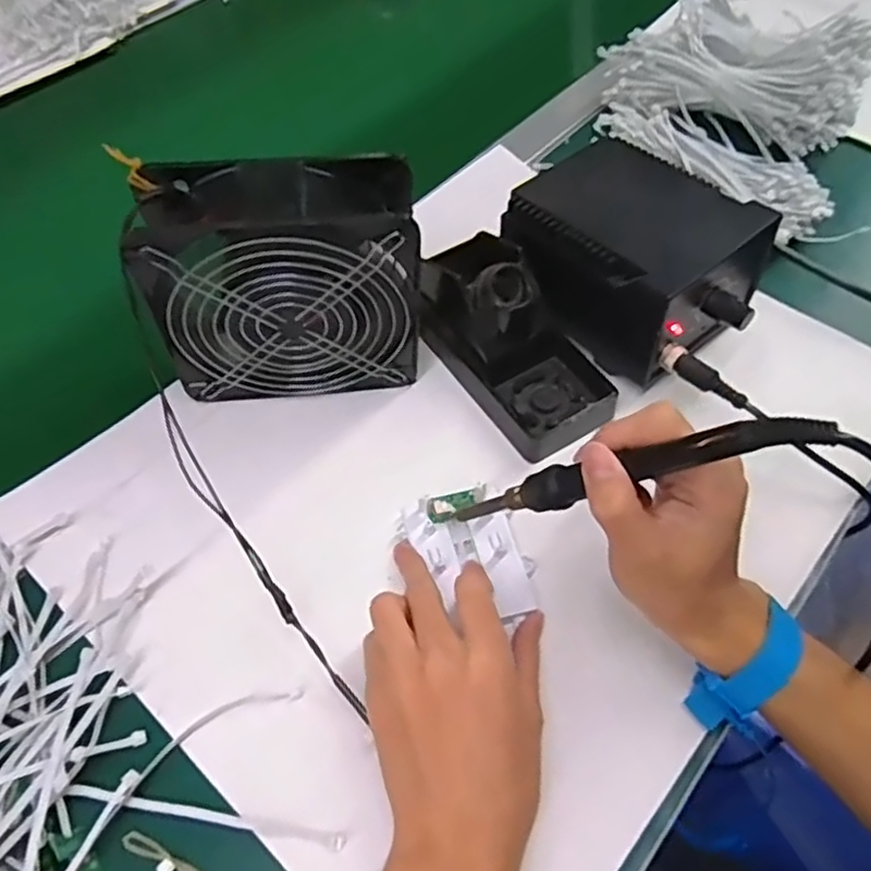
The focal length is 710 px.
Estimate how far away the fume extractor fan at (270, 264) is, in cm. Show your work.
Edge pixels: (123, 269), (420, 269)
Actual span parallel to the image plane ≈ 18.2 cm
Apparent span = 420 - 123 = 297 px
Distance = focal length · actual span / apparent span = 710 · 18.2 / 297 = 43.5 cm
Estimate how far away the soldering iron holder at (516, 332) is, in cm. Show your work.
Edge pixels: (440, 253), (572, 442)
Actual span parallel to the image plane ≈ 15.2 cm
Apparent span = √((572 - 440)² + (442 - 253)²) = 231 px
Distance = focal length · actual span / apparent span = 710 · 15.2 / 231 = 46.7 cm
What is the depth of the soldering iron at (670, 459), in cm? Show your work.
Edge pixels: (454, 515), (836, 425)
Actual span parallel to the image plane ≈ 18.0 cm
Apparent span = √((836 - 454)² + (515 - 425)²) = 392 px
Distance = focal length · actual span / apparent span = 710 · 18.0 / 392 = 32.6 cm
